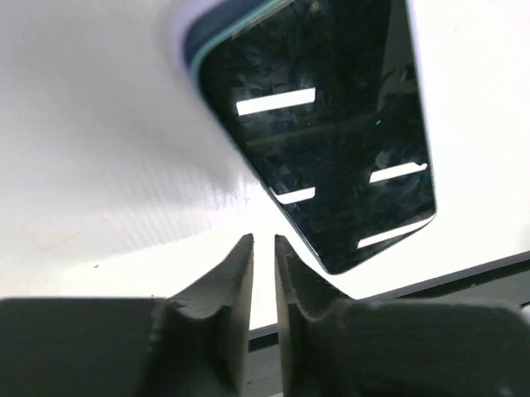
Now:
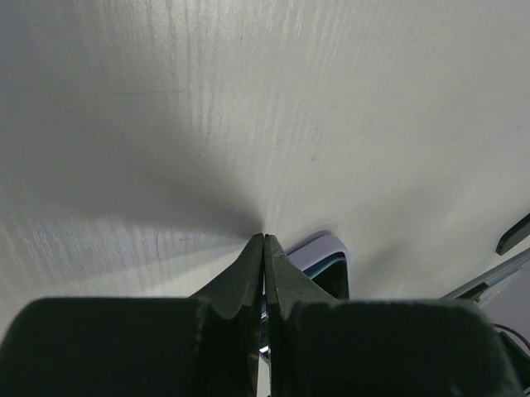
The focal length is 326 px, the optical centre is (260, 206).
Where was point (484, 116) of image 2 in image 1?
out of view
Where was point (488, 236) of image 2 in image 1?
out of view
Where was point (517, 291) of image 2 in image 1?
out of view
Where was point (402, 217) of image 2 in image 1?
out of view
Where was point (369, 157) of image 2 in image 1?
out of view
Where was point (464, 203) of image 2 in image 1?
out of view
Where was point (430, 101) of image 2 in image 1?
out of view
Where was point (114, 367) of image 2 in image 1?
on the gripper
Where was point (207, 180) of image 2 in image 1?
out of view
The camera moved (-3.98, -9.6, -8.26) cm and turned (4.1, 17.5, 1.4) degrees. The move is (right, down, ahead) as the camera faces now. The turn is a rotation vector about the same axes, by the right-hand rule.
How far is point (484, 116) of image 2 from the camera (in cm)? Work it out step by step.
In image 1: out of view, so can't triangulate
Depth ~ 18.3 cm
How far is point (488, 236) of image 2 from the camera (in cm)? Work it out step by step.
In image 1: out of view, so can't triangulate
Depth ~ 37.6 cm
